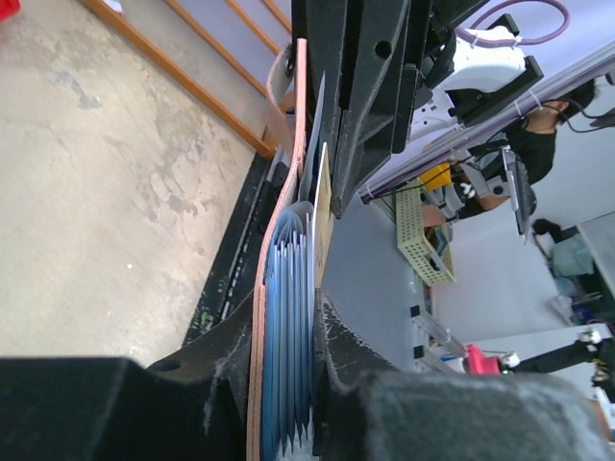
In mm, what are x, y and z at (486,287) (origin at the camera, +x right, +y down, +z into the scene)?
(1500, 463, 3199)

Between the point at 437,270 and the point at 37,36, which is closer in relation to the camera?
the point at 37,36

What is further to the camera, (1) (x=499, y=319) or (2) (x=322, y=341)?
(1) (x=499, y=319)

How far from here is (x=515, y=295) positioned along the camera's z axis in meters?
2.991

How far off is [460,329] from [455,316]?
14.0 centimetres

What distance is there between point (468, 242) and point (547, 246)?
2.177ft

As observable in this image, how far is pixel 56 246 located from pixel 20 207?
49 mm

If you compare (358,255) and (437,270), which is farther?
(437,270)

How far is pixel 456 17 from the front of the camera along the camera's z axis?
0.256 m

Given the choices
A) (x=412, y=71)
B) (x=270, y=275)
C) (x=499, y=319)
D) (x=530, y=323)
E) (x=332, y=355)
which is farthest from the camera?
(x=499, y=319)

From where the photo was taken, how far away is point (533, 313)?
2813 millimetres

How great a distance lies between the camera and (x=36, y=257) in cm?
35.9

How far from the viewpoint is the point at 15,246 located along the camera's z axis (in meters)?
0.349

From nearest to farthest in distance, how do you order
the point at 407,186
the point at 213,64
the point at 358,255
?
1. the point at 213,64
2. the point at 358,255
3. the point at 407,186

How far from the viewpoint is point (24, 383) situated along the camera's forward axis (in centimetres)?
3.4

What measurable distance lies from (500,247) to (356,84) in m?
3.558

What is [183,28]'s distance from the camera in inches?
27.20

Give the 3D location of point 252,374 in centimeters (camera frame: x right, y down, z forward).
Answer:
(-1.4, 3.3, 8.7)

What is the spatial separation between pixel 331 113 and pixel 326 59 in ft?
0.089

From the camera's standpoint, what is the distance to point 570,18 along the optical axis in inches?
27.36

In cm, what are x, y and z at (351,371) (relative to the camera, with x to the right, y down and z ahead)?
(0.7, 2.6, 7.1)

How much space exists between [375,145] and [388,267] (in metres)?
0.785

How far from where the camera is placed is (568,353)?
945 millimetres
